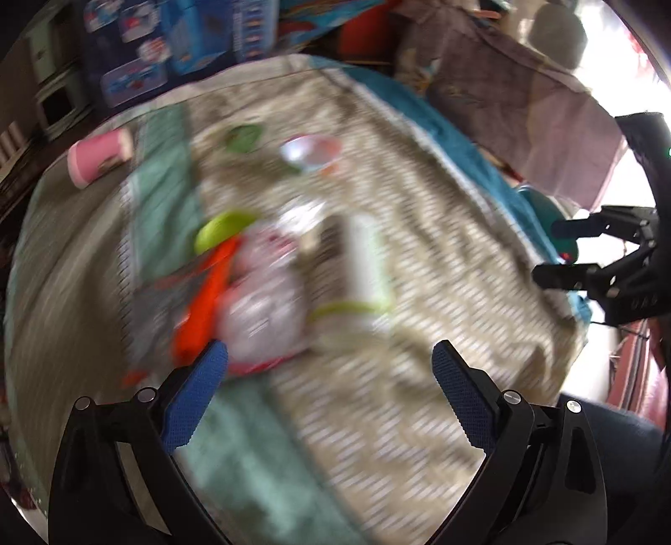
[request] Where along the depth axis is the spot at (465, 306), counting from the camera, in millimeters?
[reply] 207
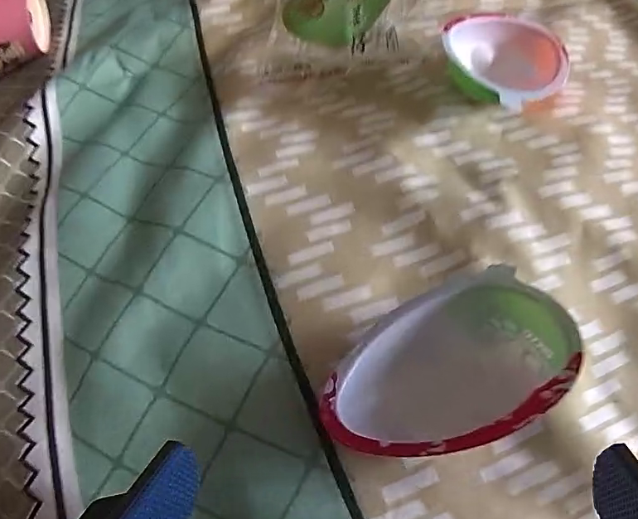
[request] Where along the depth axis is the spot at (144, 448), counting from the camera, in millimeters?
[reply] 139
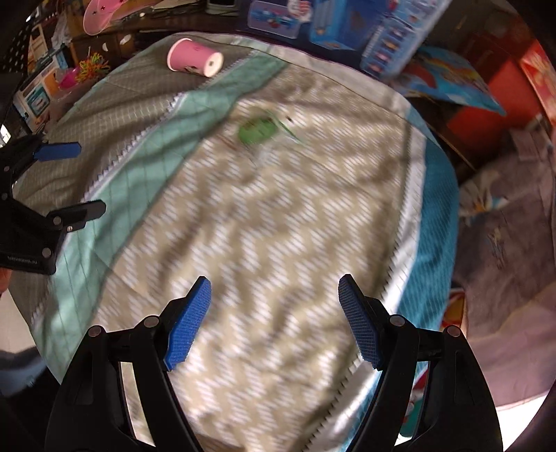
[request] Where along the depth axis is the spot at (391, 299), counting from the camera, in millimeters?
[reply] 229
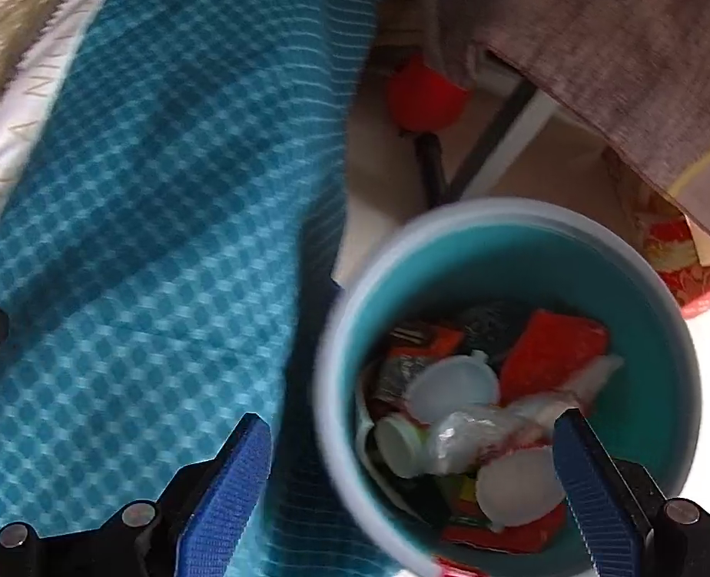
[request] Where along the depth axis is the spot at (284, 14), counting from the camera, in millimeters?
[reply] 271
